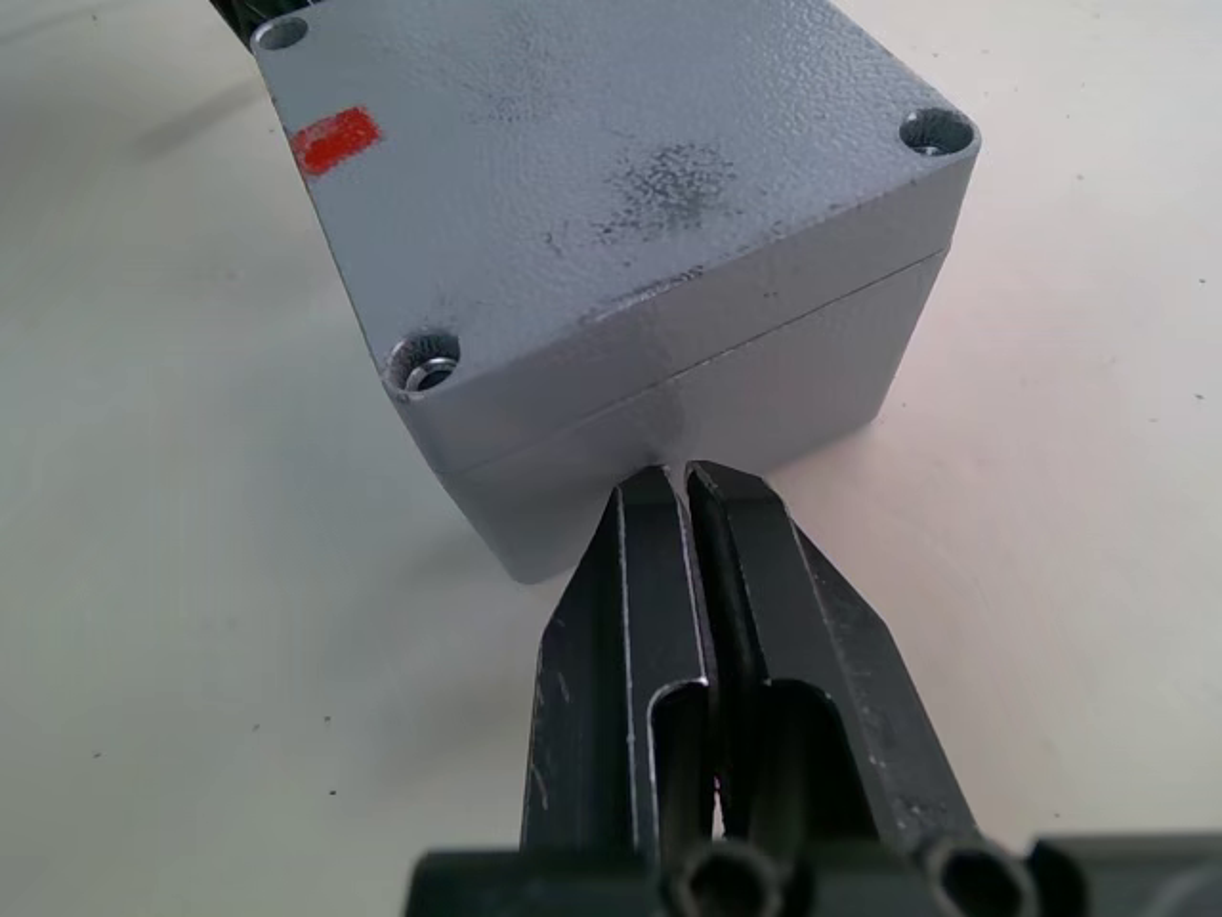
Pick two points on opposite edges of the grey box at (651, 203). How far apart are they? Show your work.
Physical span ≈ 6.6 cm
Edge pixels: (359, 317), (934, 94)
Apparent span = sqrt((934 - 359)^2 + (317 - 94)^2) = 617 px
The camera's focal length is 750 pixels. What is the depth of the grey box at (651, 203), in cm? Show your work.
Distance from the camera = focal length * physical span / apparent span = 750 * 6.6 / 617 = 8.0 cm
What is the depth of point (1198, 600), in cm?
10.4
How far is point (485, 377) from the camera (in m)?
0.071
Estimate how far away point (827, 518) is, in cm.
11.5
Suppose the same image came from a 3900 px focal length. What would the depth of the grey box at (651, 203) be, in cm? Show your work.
Distance from the camera = focal length * physical span / apparent span = 3900 * 6.6 / 617 = 41.7 cm
